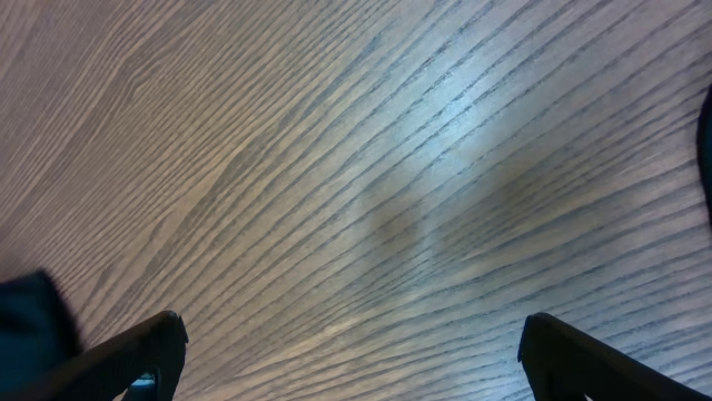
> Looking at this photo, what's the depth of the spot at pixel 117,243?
10.7 in
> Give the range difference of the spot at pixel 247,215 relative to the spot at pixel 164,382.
5.6 in
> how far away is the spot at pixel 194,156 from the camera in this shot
9.3 in
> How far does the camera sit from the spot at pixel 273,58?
8.1 in
